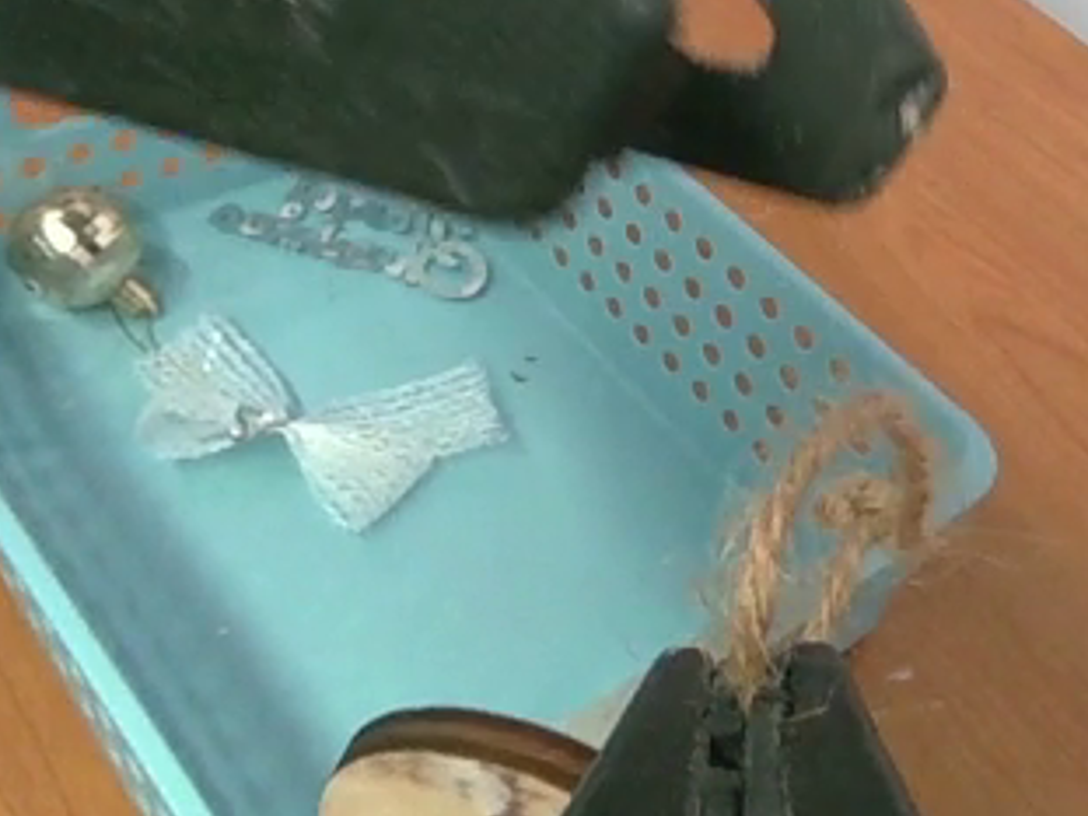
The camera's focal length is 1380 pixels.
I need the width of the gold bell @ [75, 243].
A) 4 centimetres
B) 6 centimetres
A
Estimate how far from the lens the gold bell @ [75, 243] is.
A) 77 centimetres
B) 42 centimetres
B
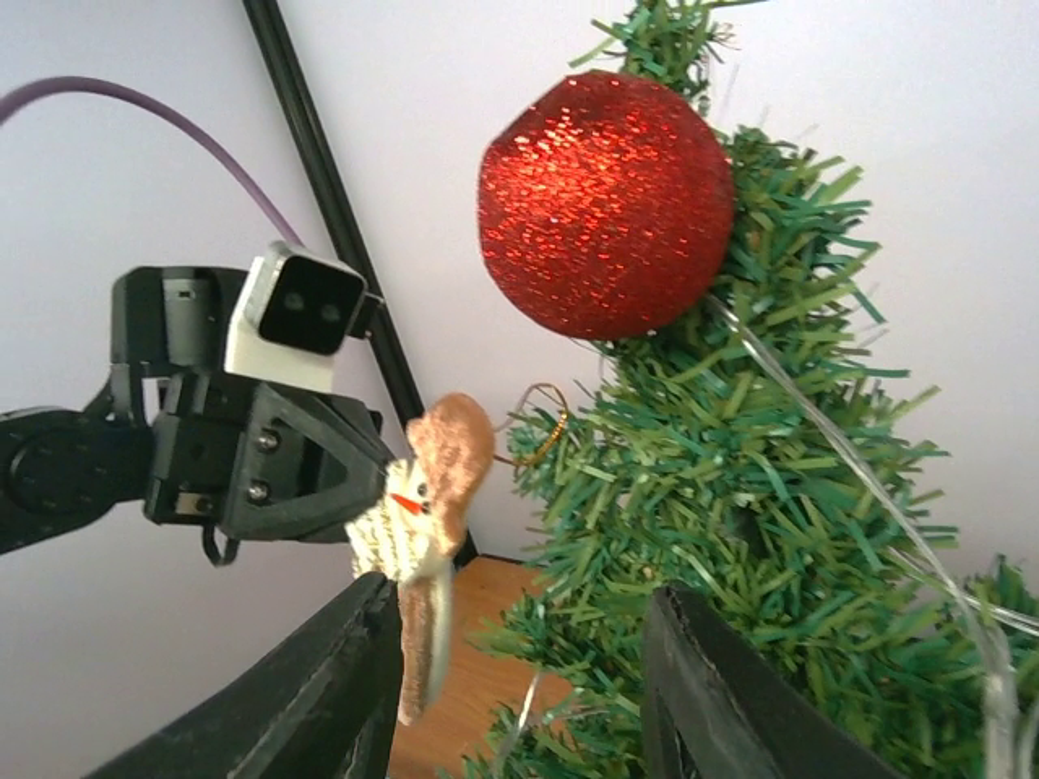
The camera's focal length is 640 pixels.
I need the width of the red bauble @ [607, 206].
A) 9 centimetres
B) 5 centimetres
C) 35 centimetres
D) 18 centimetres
B
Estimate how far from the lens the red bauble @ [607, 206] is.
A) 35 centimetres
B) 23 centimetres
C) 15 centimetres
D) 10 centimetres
D
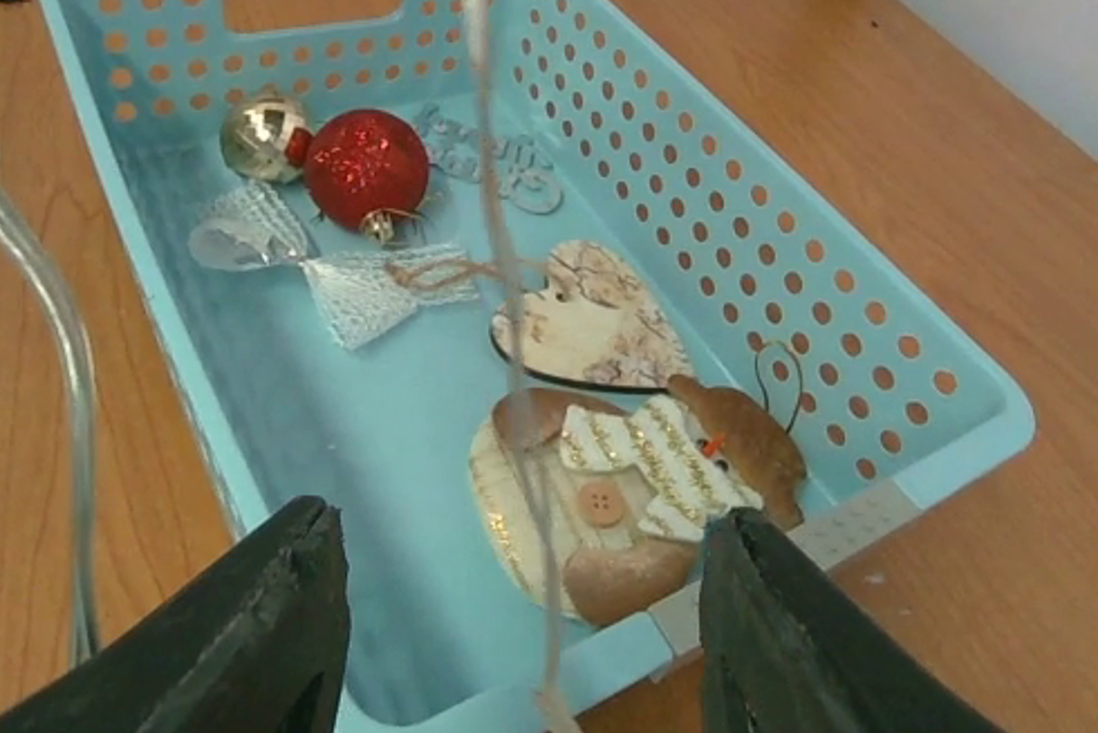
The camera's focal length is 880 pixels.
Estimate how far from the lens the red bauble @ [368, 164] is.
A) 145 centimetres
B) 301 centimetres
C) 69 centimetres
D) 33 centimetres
D
